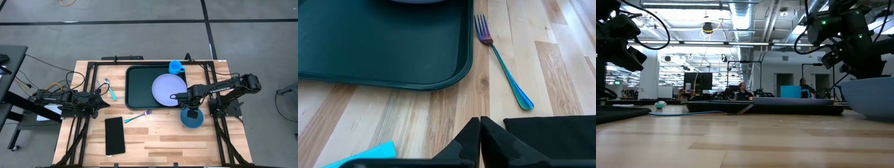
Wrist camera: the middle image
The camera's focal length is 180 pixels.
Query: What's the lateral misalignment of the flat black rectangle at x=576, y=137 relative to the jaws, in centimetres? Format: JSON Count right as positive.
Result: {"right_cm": 12.6}
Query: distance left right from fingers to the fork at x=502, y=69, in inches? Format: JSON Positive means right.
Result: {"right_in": 1.9}
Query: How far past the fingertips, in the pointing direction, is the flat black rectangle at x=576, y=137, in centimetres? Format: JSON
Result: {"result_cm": 9.3}
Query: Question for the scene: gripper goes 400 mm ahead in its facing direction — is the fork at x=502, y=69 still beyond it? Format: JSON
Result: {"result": false}
